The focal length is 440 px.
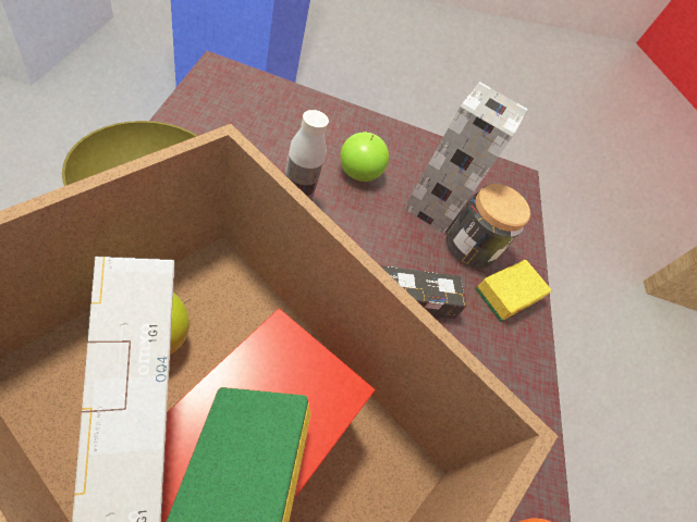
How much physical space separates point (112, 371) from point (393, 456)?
11.97 inches

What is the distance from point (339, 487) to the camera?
431 millimetres

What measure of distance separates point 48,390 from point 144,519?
22.3 centimetres

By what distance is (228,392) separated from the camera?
13.16 inches

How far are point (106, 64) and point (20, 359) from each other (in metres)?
1.790

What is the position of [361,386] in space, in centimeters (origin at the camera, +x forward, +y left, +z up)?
(39.3, -1.1, -11.3)

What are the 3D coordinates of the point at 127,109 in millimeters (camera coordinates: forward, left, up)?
(1700, 853, 588)

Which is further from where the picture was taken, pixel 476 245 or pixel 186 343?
pixel 476 245

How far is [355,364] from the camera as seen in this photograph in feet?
1.583

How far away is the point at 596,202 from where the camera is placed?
2158mm

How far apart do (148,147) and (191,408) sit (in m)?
0.388

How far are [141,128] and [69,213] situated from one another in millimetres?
264

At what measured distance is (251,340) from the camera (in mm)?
391

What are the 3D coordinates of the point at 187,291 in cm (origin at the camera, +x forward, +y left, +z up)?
(50.5, 18.4, -3.6)

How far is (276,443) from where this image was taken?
0.996 ft

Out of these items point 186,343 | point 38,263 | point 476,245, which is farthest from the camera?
point 476,245

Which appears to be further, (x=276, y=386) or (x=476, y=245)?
(x=476, y=245)

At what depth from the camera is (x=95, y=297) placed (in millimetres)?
273

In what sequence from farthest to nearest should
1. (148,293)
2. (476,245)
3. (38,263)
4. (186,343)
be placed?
(476,245), (186,343), (38,263), (148,293)

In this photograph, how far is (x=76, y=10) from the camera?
1743 millimetres

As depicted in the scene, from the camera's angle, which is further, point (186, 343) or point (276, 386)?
point (186, 343)

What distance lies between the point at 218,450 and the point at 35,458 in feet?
0.668

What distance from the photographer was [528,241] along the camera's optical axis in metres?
0.708
